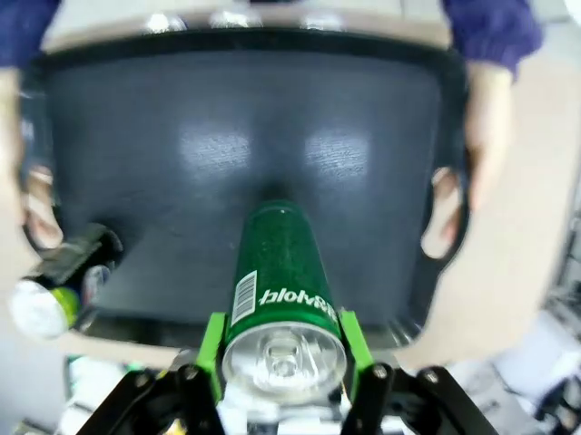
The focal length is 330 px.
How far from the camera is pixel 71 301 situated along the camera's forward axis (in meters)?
0.206

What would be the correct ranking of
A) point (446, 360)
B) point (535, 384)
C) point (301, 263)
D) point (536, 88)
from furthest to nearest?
point (535, 384) → point (446, 360) → point (536, 88) → point (301, 263)

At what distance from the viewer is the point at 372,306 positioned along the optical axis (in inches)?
13.80

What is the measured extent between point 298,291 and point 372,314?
25.4 centimetres

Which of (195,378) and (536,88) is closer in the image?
(195,378)

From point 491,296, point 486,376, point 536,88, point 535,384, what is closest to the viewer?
point 536,88

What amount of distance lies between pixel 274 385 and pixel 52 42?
0.548 metres

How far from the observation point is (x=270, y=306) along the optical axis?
116 mm

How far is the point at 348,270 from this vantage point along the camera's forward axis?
1.106 ft

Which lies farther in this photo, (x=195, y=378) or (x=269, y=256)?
(x=269, y=256)

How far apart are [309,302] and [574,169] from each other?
634mm

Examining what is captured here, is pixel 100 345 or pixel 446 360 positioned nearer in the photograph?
pixel 100 345

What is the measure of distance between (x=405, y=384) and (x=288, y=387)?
0.045m

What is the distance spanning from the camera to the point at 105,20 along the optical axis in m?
0.355

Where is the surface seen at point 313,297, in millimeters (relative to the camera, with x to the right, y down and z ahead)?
(9, 28, 126)

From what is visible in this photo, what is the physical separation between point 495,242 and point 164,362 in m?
0.638

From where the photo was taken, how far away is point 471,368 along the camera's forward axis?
1.836 metres

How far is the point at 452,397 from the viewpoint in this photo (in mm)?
82

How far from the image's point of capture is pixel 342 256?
0.332m

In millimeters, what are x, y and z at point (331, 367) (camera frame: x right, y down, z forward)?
(15, 53, 115)

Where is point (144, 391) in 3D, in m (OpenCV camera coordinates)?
(-0.045, 0.051, 0.085)

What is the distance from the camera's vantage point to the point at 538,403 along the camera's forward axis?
1.339 m

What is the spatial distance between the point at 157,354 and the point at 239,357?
21.11 inches
